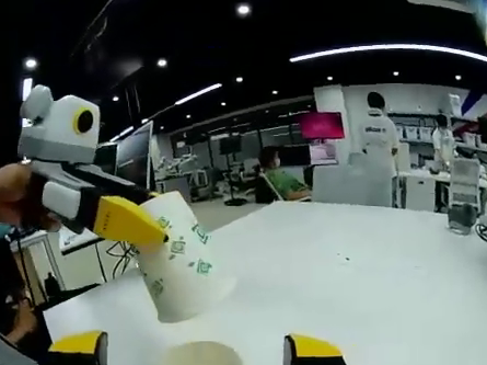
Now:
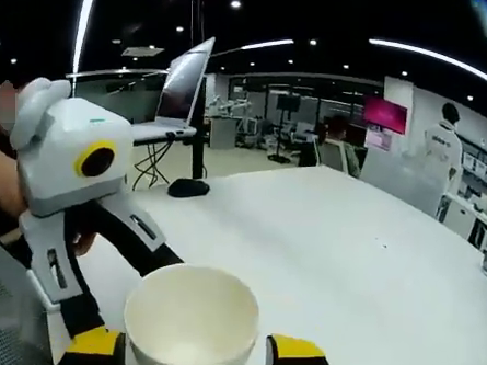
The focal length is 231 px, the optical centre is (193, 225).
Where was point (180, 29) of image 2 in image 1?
[116, 98]
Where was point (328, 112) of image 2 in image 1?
[270, 140]
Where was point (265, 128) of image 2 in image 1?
[215, 176]
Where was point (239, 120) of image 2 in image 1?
[188, 175]
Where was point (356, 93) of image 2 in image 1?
[290, 114]
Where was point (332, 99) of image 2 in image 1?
[270, 126]
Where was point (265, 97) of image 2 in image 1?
[207, 145]
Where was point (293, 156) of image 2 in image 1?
[248, 194]
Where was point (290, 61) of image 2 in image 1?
[223, 104]
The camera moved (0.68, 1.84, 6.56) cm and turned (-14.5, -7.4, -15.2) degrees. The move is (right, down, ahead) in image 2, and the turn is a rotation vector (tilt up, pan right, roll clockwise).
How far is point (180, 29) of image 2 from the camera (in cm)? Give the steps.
Match in image 1: (116, 98)
Lens distortion: too large to triangulate
Estimated depth ≈ 313.5 cm
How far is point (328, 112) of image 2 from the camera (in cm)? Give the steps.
Match in image 1: (270, 140)
Lens distortion: too large to triangulate
Estimated depth ≈ 401.2 cm
